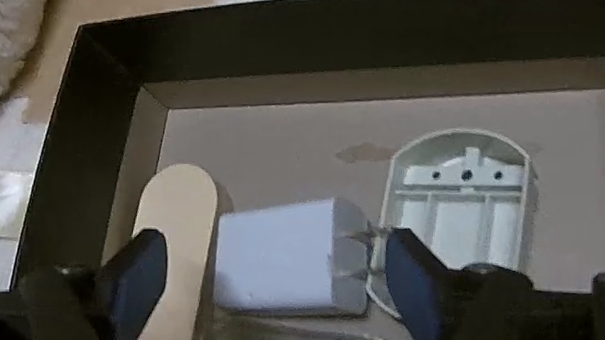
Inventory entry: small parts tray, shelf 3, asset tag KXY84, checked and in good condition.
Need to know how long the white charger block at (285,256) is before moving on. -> 5.3 cm.
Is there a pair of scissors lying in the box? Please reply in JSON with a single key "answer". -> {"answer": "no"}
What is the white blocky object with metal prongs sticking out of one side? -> It is a plug-in charger or power adapter.
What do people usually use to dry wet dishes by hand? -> A dish towel
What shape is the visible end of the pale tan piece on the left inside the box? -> Its visible end is rounded.
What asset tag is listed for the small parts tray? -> KXY84
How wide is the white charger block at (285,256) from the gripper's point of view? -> 3.7 cm.
